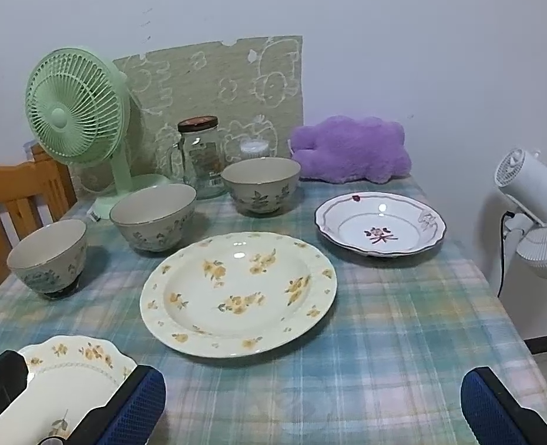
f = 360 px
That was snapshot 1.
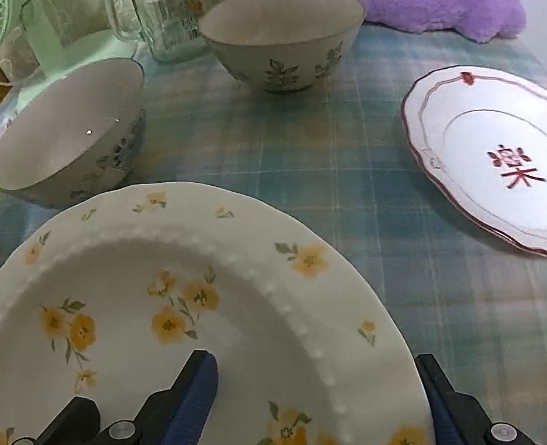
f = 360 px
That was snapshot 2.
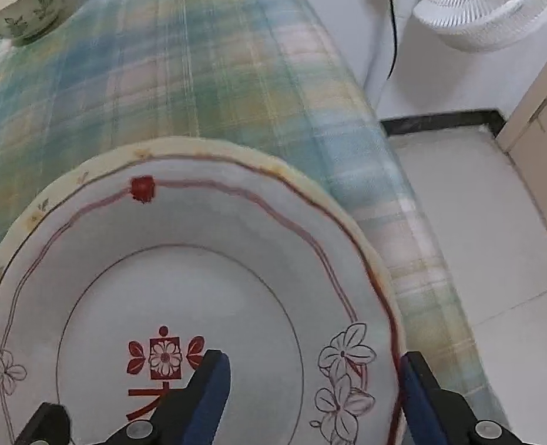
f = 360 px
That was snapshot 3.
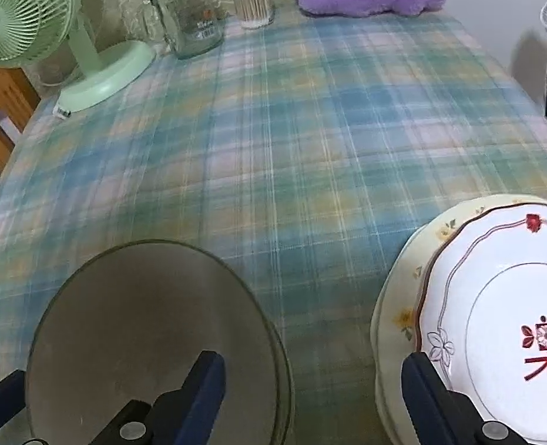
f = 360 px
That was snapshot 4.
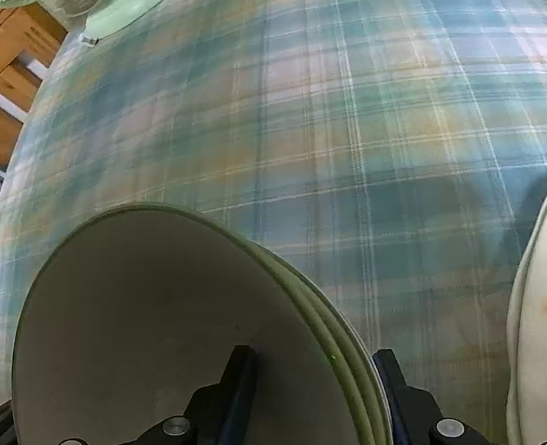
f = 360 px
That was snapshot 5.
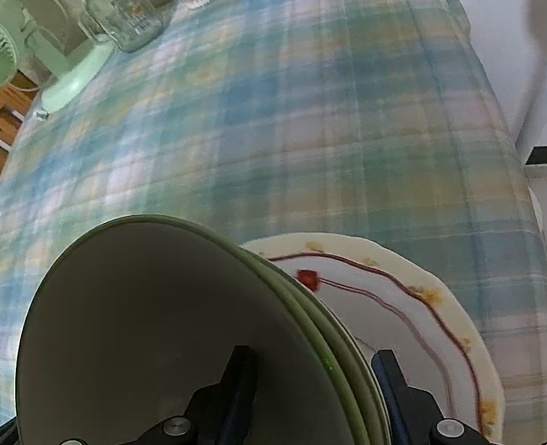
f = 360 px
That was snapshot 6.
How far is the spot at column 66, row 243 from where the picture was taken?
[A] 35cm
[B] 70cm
A
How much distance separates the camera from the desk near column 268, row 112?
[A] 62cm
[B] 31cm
B
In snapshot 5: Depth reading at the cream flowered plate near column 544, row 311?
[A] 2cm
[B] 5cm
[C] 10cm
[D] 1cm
C
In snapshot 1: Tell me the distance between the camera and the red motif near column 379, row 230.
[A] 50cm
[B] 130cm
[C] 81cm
A
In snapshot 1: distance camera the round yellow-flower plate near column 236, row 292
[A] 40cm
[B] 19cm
A
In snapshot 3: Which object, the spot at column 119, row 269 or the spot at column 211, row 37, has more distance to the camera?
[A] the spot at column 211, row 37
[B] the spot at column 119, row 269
A
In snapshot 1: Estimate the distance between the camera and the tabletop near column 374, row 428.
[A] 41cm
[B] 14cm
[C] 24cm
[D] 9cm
C
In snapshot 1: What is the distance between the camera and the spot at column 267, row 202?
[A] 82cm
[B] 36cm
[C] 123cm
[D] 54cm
D
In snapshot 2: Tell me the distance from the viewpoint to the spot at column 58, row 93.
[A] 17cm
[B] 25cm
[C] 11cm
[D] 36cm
B
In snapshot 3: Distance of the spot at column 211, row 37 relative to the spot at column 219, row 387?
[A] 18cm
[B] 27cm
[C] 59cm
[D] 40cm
B
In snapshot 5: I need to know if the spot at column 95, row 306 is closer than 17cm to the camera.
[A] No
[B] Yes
B
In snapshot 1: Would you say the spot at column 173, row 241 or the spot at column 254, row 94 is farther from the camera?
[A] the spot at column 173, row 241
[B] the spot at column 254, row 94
B
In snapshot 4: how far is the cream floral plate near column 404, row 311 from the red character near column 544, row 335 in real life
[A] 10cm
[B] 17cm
A
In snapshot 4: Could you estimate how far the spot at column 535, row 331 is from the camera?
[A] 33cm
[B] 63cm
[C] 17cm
C
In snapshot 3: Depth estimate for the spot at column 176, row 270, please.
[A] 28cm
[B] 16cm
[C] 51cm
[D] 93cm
B
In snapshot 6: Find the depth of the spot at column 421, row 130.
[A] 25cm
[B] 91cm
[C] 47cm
A
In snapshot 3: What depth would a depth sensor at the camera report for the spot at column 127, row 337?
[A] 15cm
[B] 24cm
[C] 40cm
A
